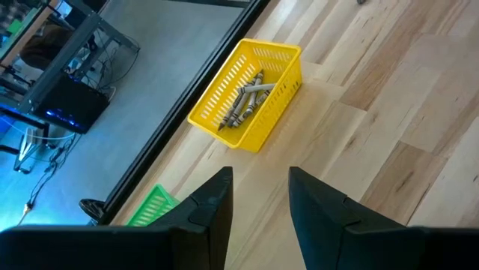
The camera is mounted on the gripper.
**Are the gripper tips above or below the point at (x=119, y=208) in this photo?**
Above

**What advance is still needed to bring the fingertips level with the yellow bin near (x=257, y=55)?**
30 cm

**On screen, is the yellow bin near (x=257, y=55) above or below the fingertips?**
Above

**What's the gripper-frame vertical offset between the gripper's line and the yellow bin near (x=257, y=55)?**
Up by 5 cm

